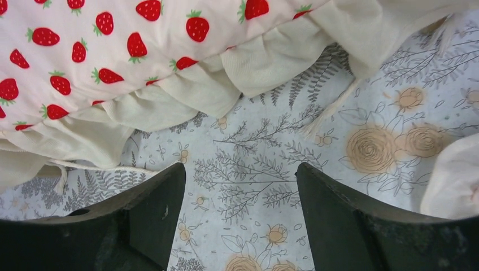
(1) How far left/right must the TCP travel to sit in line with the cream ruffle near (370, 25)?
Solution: Looks like 82 millimetres right.
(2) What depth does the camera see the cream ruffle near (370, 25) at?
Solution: Approximately 154 millimetres.
